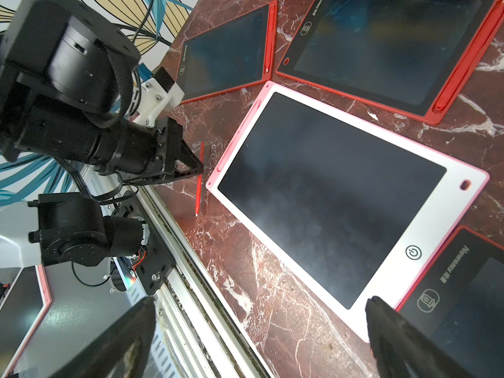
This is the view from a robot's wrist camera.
The planar move that aligns the end effector with the red tablet @ 395,55 is 160 millimeters right and 104 millimeters up.
Along the tool axis, the red tablet @ 395,55 sits beyond the tool tip by 230 millimeters.
